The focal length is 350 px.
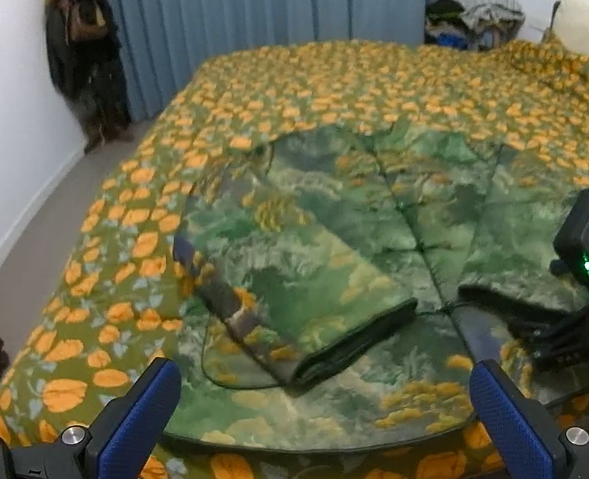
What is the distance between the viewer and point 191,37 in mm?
2053

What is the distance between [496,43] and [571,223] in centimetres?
257.3

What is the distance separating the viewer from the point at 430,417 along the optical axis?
0.211 m

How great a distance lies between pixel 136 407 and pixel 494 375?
11.0 cm

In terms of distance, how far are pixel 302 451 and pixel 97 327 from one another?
297 millimetres

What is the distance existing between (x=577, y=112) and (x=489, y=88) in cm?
34.2

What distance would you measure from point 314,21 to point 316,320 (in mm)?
2374

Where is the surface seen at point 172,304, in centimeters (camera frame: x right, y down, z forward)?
(-14.6, 7.5, 38.7)

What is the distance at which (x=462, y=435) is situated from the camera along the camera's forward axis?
0.716 feet

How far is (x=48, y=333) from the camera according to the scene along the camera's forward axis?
0.353 m

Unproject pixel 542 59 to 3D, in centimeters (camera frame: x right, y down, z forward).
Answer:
(107.4, -83.7, 108.1)

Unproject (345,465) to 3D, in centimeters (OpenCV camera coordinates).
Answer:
(3.7, 17.2, 21.9)

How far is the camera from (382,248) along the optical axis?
38.3cm

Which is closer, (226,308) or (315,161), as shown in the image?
(226,308)

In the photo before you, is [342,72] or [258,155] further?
[342,72]

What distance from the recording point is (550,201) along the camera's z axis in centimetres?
36.9

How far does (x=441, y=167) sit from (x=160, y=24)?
2.350m

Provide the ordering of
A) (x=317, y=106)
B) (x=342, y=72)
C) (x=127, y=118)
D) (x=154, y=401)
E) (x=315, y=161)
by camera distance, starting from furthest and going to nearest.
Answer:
1. (x=127, y=118)
2. (x=342, y=72)
3. (x=317, y=106)
4. (x=315, y=161)
5. (x=154, y=401)

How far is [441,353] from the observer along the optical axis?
0.253 meters

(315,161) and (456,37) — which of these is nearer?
(315,161)

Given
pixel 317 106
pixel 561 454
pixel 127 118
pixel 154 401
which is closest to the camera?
pixel 561 454

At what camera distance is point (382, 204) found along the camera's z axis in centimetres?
46.2

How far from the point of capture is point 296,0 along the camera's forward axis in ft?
6.310
